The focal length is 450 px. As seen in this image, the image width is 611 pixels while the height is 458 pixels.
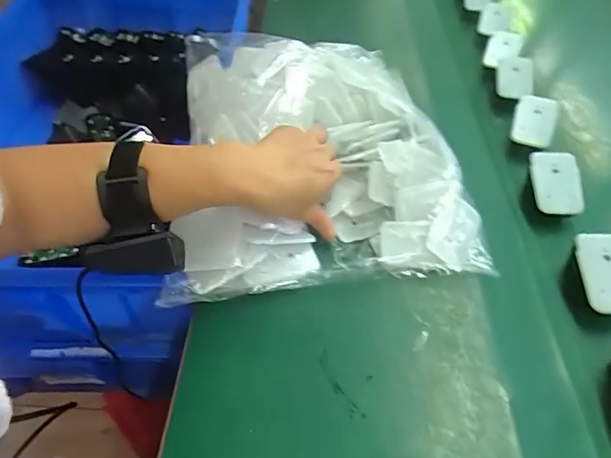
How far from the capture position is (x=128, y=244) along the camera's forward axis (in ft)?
1.12

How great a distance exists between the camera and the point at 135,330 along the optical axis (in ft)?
1.52

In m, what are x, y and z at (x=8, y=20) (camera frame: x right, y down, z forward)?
(-0.466, -0.328, 0.709)

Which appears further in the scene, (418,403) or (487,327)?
(487,327)

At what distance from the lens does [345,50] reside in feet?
1.76

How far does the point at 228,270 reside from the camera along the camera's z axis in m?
0.38

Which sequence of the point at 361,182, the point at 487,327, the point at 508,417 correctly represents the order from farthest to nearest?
the point at 361,182, the point at 487,327, the point at 508,417

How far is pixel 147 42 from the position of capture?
0.75 m

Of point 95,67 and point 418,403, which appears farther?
point 95,67

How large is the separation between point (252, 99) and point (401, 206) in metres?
0.18

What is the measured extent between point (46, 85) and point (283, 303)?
57.9 centimetres

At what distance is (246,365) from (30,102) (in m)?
0.59

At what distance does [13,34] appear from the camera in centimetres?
70.4

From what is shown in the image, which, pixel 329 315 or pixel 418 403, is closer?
pixel 418 403

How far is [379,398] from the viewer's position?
1.105 ft

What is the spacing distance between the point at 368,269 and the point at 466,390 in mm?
122

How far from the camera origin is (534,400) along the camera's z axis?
327 mm

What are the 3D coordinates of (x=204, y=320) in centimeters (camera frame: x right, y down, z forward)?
(-8.2, 7.4, 36.5)

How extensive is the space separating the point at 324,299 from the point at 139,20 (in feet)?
1.91

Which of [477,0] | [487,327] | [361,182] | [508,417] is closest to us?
[508,417]

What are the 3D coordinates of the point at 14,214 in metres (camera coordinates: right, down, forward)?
(-0.211, -0.010, 0.329)

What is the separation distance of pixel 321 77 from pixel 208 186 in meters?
0.21

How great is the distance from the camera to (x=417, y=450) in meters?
0.31
